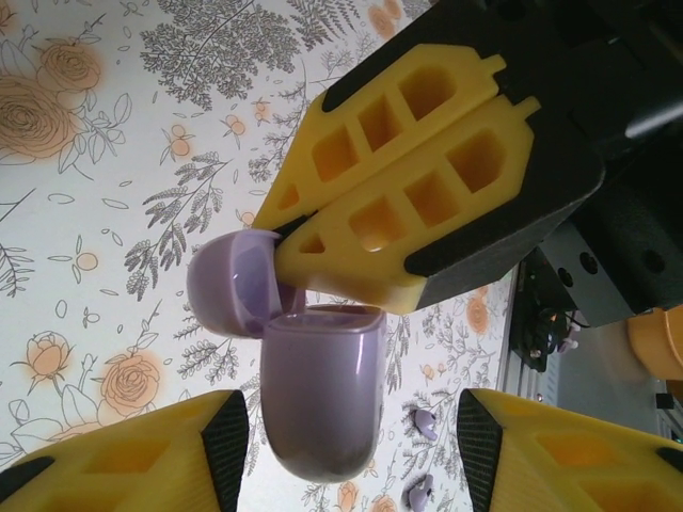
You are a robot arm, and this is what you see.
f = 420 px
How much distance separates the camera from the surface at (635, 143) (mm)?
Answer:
73 mm.
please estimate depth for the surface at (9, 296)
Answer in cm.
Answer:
18 cm.
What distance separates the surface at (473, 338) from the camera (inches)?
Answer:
17 in.
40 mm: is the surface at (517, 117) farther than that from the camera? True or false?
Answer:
True.
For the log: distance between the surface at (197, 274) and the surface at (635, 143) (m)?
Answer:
0.08 m.
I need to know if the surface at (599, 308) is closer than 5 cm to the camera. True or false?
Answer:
False.
